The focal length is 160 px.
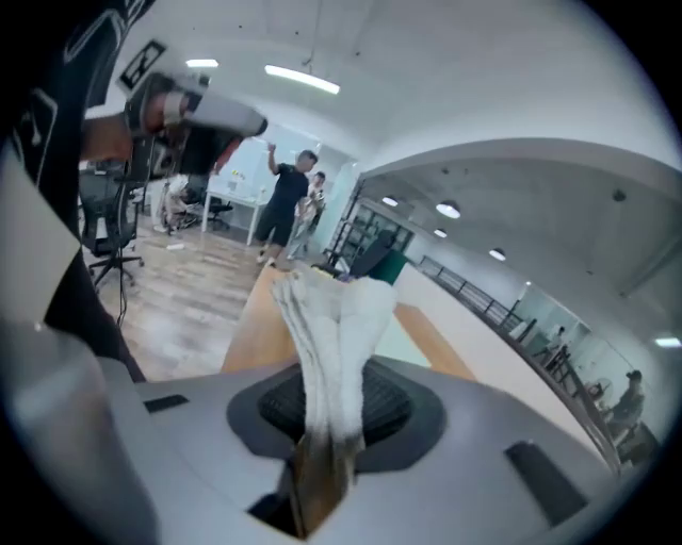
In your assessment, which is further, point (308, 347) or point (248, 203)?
point (248, 203)

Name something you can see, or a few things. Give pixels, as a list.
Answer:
- cloth [333, 314]

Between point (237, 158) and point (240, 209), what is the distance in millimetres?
1138

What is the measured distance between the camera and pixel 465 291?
5.429 metres

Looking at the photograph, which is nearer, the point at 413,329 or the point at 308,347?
the point at 308,347

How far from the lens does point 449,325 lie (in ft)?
2.709

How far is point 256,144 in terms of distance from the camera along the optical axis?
2.462m

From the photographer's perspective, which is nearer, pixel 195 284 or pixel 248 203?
pixel 195 284

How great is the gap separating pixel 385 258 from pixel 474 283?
5.631m

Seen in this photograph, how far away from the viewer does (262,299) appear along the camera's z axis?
1.686 ft

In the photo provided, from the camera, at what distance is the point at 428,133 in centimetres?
139.4

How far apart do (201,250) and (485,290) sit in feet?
24.536

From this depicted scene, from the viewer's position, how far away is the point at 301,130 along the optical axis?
252.0cm

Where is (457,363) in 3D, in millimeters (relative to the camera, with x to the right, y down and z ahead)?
(571, 459, 636)

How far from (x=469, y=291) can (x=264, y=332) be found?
7.092 metres

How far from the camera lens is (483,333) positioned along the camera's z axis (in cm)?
62.5

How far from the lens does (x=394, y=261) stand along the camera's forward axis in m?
1.513

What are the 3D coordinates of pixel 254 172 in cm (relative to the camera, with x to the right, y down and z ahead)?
(-176.3, -196.8, 267.8)
